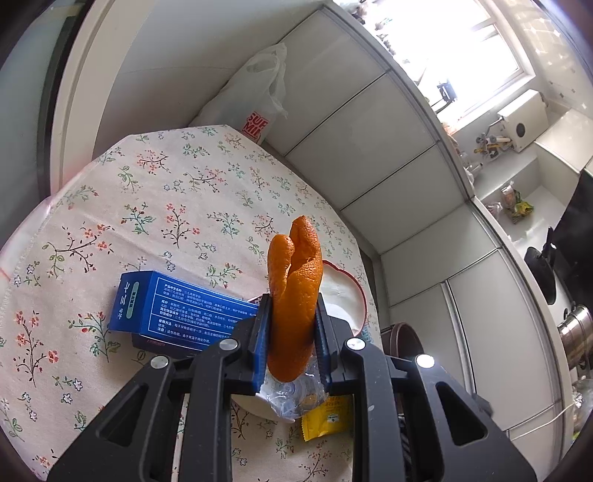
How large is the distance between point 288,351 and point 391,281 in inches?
46.68

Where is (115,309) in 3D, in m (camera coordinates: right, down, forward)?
(-0.145, 0.052, 0.141)

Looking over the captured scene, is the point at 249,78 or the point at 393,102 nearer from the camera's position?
the point at 249,78

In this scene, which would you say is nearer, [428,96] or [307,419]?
[307,419]

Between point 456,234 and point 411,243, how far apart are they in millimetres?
284

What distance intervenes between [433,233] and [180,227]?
4.073 feet

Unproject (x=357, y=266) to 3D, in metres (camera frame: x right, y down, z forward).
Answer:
(0.164, 0.051, 0.556)

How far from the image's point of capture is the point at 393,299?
1.063 m

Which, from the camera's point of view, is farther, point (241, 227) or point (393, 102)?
point (393, 102)

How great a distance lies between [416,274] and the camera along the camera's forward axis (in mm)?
1037

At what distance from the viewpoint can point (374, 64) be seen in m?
0.677

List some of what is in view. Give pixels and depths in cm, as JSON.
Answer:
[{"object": "floral table", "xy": [155, 207], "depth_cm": 23.4}, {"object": "white plastic bag", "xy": [252, 99], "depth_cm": 68.0}, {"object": "orange peel", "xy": [294, 292], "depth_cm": 10.1}, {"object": "dark blue box", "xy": [171, 307], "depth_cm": 15.8}]

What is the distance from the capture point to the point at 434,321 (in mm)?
801

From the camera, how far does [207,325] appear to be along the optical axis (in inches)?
6.81

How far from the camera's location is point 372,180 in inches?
41.01

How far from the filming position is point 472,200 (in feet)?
3.082

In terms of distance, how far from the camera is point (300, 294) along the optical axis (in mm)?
101

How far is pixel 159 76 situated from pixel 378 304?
1.288 meters
